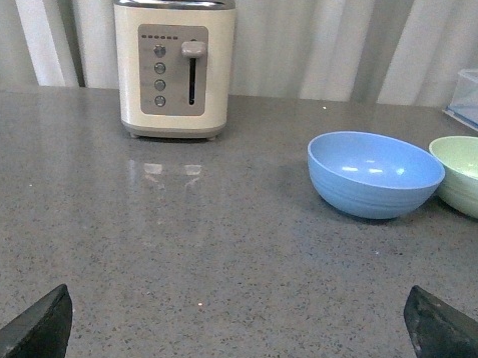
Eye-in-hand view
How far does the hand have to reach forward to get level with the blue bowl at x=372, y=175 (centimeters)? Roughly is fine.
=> 34 centimeters
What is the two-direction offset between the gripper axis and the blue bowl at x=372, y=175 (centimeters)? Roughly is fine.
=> right by 19 centimeters / down by 12 centimeters
